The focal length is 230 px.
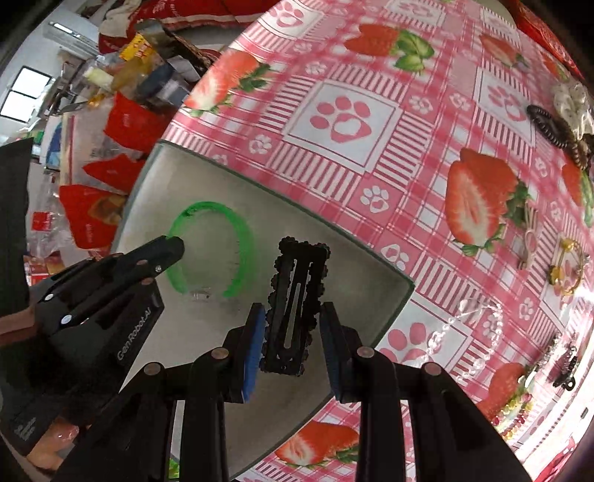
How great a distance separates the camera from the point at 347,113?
146 mm

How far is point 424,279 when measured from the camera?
13.0 centimetres

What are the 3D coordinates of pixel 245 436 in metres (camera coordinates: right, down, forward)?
(-0.043, 0.171, 0.158)

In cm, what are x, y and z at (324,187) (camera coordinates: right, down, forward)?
(2.3, -4.5, 15.1)

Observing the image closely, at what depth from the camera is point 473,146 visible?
118 millimetres

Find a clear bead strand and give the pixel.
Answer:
(471, 334)

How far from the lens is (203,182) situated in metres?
0.17

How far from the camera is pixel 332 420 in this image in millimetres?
143

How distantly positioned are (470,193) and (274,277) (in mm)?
146

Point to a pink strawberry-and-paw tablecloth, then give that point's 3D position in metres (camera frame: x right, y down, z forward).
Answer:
(371, 122), at (0.059, -0.096, 0.142)

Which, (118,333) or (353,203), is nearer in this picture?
(118,333)

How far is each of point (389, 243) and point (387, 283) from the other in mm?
27

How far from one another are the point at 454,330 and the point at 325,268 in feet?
0.34

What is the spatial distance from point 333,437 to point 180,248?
7.84 inches

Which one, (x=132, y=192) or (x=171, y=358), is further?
(x=171, y=358)

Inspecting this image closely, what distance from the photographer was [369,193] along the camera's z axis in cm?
14.2

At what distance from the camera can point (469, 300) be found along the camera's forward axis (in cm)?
11.9

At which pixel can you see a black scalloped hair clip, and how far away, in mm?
(297, 296), 118 mm

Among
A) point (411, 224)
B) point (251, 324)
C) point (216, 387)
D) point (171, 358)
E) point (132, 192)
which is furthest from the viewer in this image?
point (171, 358)

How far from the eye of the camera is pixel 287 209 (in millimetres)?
142
